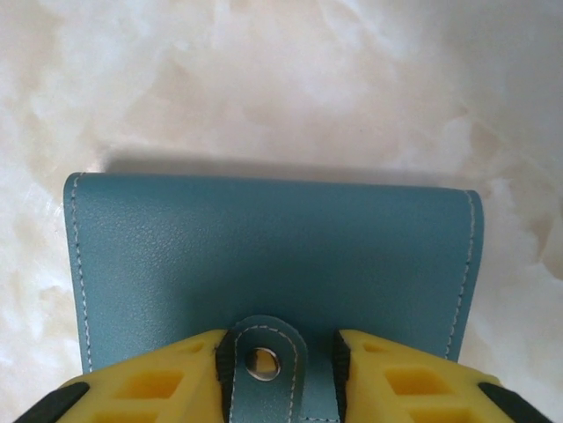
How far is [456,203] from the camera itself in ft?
0.281

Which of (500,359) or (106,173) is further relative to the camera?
(500,359)

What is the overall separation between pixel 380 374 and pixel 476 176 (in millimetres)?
66

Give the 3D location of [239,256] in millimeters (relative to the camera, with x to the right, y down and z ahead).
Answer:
(-11, 10, 87)

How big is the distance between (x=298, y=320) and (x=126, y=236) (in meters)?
0.049

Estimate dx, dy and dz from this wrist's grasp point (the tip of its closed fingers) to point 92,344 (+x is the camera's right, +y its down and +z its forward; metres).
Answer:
(-0.053, 0.000, 0.001)

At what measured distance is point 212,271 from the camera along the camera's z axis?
0.088 meters

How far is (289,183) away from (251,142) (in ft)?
0.064

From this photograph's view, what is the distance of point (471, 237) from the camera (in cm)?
8.6

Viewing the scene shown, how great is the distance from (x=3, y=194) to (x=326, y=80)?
9.8 centimetres

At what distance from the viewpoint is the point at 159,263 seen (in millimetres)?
88

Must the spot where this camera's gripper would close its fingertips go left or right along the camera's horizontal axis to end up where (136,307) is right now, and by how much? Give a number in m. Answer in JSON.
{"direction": "left", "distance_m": 0.039}

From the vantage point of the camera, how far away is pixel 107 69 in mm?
93

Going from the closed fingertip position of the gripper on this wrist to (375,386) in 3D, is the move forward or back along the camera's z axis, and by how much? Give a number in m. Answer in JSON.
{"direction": "back", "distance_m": 0.031}

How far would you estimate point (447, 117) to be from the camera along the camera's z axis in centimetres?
9.7

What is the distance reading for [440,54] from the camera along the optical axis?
0.093 meters

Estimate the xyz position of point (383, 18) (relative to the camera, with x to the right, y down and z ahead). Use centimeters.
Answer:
(2.7, -5.2, 9.1)

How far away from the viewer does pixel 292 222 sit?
85 millimetres

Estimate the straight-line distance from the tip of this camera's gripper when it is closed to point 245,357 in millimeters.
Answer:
11

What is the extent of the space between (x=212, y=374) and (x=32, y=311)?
0.070m

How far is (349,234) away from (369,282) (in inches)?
0.54

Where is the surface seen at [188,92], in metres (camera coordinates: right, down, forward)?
(-0.026, -0.034, 0.095)

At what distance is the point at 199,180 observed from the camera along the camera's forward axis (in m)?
0.087

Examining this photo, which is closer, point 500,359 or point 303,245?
point 303,245
